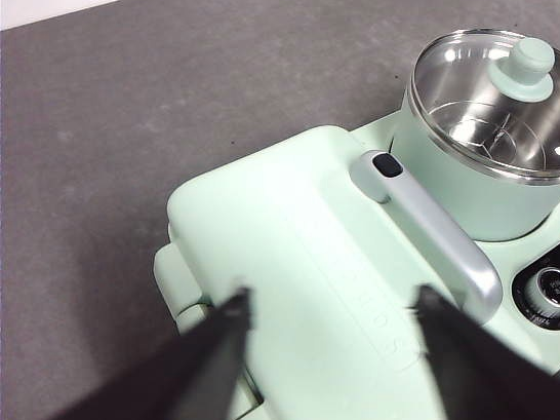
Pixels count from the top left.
Q1. Before grasping the hinged plate at column 296, row 281, does the gripper need to go left?
A1. yep

Q2. Forward gap along the gripper's axis between gripper tips and the hinged plate at column 296, row 281, in centimetres? No need to be exact.
A2. 17

